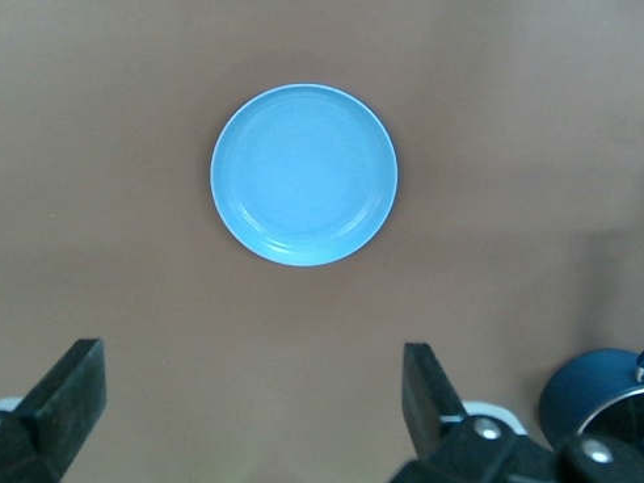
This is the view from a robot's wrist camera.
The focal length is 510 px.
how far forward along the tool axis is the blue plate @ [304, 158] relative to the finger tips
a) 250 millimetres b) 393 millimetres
b) 393 millimetres
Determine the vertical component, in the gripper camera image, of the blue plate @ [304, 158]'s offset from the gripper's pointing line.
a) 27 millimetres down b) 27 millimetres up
b) 27 millimetres up
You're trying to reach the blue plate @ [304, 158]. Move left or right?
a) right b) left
a) right
